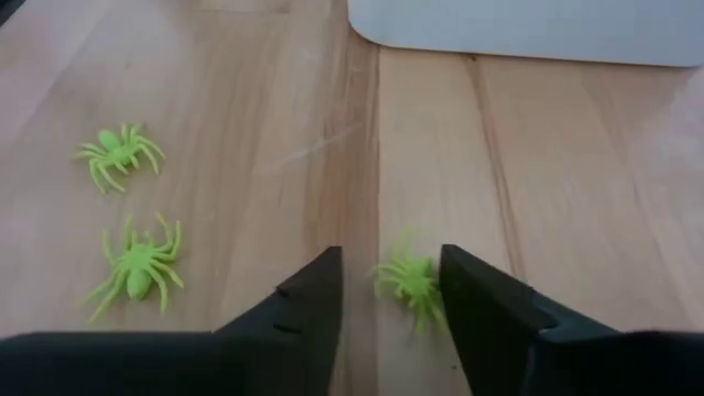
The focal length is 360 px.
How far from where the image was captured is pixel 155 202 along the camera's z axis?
0.384ft

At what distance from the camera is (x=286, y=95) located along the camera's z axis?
143mm

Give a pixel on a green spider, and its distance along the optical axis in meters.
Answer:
(409, 283), 0.107 meters

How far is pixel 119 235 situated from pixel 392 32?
0.436 ft

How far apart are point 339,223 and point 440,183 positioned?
3.8cm

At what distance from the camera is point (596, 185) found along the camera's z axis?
0.126 m

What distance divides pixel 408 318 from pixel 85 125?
0.442 ft

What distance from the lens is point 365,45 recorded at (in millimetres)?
161

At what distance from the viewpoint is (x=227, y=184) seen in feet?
0.396

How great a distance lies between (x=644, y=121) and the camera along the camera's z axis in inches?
5.59

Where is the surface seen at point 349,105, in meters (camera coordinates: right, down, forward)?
(-0.001, -0.038, 0.142)

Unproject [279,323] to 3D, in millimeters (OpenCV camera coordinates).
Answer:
(-13, 21, 62)

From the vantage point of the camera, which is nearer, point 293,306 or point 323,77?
point 293,306

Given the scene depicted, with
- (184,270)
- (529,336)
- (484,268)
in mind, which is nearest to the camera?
(529,336)

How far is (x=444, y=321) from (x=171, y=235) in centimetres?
8.8

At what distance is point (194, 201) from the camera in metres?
0.117

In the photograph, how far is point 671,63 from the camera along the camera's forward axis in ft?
0.516

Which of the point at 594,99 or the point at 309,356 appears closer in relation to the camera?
the point at 309,356
